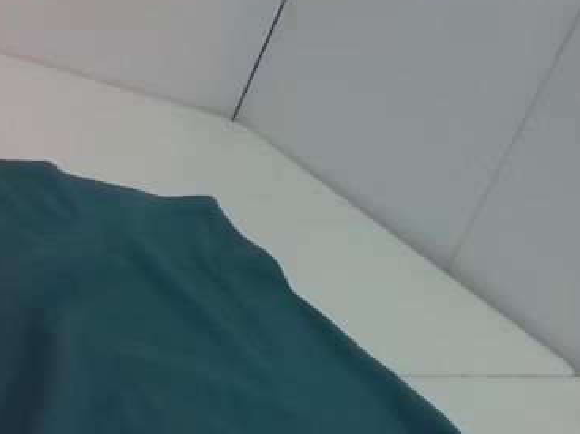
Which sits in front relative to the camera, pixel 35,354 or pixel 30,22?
pixel 35,354
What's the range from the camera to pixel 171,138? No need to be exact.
about 41 in
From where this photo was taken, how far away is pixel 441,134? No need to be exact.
about 42 in
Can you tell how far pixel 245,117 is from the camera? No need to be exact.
about 51 in
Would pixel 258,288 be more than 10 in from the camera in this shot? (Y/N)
Y
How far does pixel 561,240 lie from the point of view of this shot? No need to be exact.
about 38 in
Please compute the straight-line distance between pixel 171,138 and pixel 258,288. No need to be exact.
about 14 in
